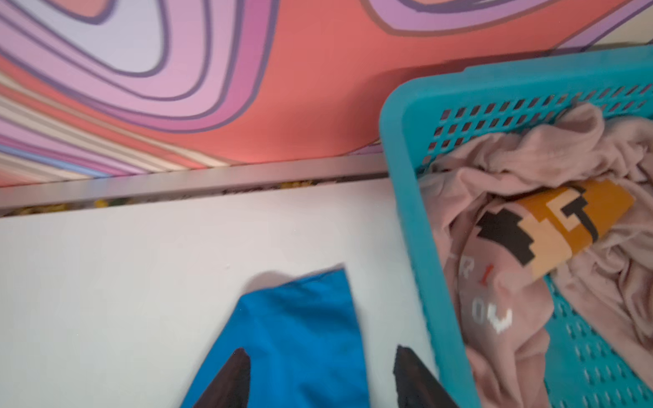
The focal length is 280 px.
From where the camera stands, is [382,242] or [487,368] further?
[382,242]

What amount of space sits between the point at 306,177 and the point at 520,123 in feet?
0.590

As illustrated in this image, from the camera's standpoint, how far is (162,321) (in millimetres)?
221

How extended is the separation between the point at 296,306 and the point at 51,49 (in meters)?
0.224

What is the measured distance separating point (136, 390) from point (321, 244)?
17.3cm

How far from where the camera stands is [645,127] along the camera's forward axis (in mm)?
206

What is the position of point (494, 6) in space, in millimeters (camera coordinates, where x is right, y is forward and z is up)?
(102, 174, 112)

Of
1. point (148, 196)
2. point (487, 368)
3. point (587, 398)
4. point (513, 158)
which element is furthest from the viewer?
point (148, 196)

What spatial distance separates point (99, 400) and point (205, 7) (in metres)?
0.263

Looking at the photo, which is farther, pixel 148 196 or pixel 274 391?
pixel 148 196

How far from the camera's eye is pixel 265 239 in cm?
24.6

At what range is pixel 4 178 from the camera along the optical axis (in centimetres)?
25.8

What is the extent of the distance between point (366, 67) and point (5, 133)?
28.5 cm

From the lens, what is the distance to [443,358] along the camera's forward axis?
12.4 centimetres

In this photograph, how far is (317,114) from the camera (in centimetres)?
23.9

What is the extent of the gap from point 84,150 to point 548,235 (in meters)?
0.365

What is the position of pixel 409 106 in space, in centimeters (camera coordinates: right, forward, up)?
(4.9, 17.0, 5.5)

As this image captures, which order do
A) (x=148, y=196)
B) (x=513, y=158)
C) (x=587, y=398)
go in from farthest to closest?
(x=148, y=196)
(x=587, y=398)
(x=513, y=158)

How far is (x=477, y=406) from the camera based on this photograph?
0.388 feet

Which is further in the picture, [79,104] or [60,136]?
[60,136]

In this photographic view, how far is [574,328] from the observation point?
0.754 feet

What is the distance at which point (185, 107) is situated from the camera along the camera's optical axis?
0.702 feet

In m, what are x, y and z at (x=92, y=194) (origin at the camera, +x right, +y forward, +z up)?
(-0.228, 0.265, 0.009)
